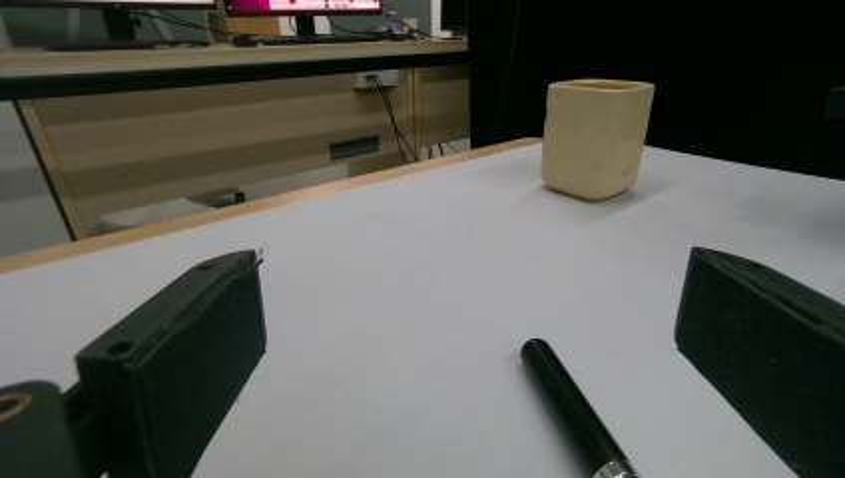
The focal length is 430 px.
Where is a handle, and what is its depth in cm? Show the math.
Pixel: (572, 409)
Edge pixels: (563, 421), (590, 404)
Apparent size = √((590 − 563)² + (421 − 404)²) = 32 px
Physical size ≈ 1.4 cm
Depth = focal length × physical size / apparent size = 430 × 1.4 / 32 = 18.8 cm
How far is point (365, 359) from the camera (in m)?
0.236
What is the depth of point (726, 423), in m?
0.192
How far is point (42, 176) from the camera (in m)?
1.113
